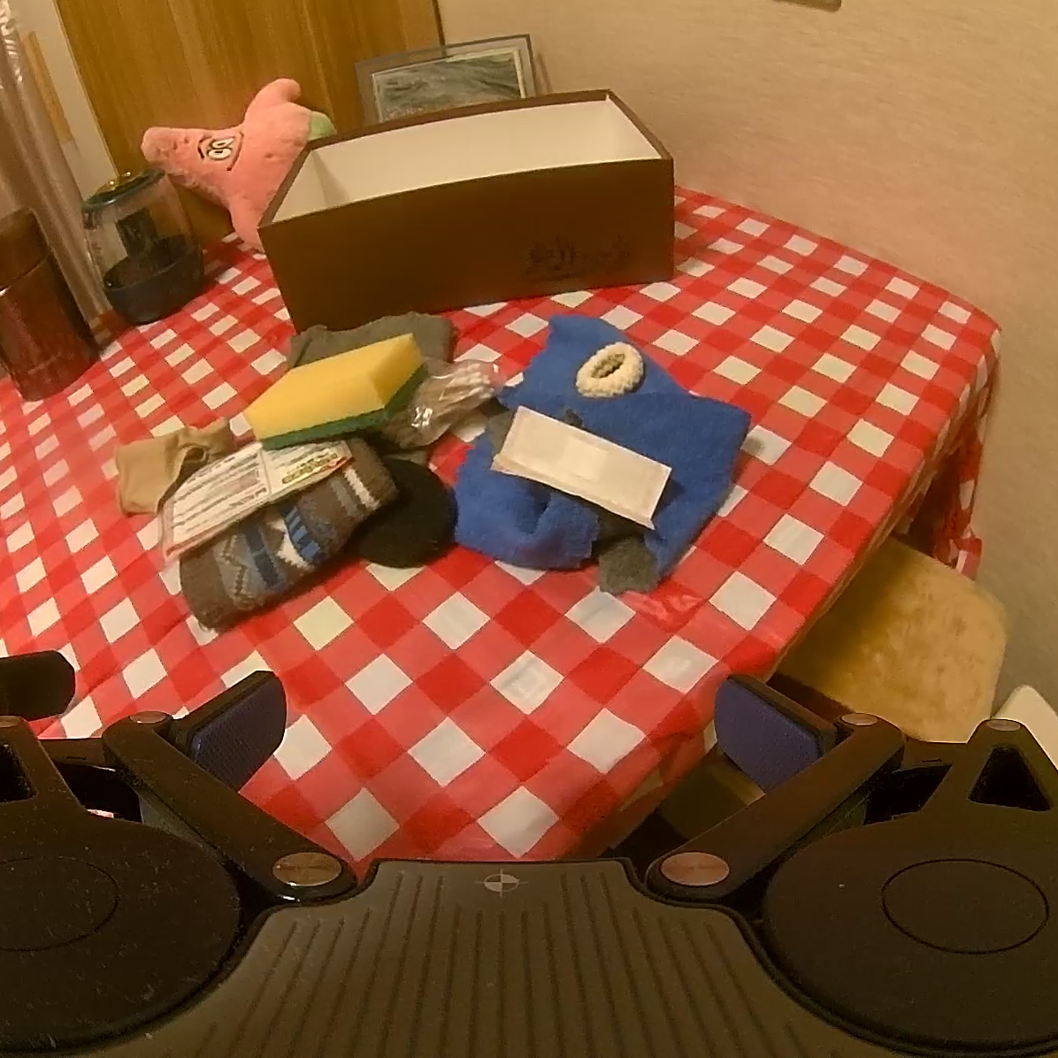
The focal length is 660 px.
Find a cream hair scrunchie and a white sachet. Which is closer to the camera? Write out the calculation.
Cream hair scrunchie: pixel (609, 369), depth ≈ 46.0 cm
White sachet: pixel (582, 468), depth ≈ 34.8 cm
Comparison: 34.8 < 46.0
Closer: white sachet
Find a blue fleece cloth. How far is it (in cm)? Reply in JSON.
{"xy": [635, 431], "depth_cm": 36.8}
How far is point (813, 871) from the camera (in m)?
0.05
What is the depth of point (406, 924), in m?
0.05
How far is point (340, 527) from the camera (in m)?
0.37
